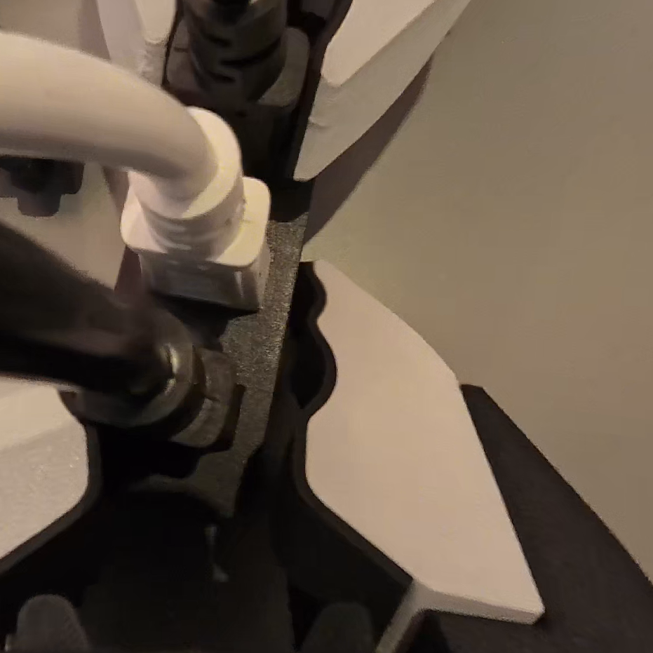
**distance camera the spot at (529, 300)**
16.1 cm

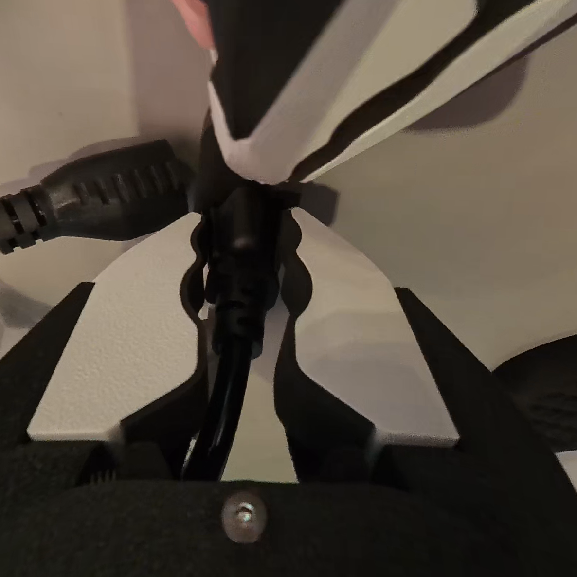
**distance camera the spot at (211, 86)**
6.8 cm

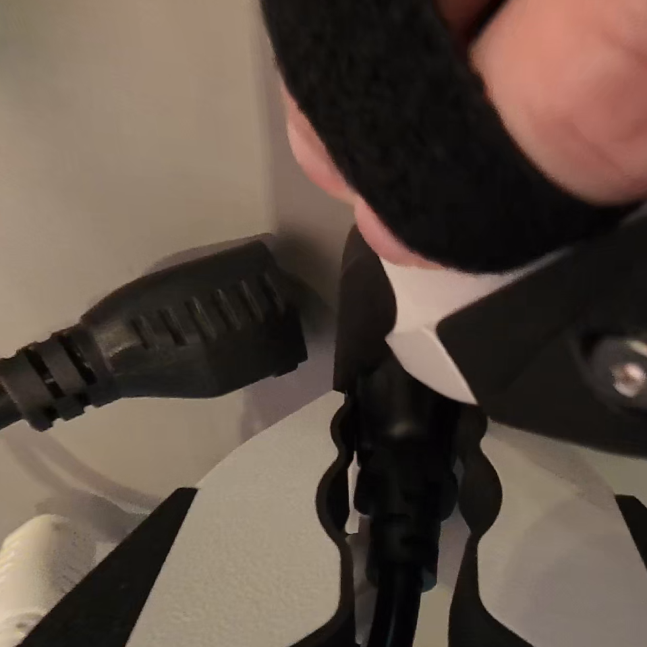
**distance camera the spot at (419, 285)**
8.0 cm

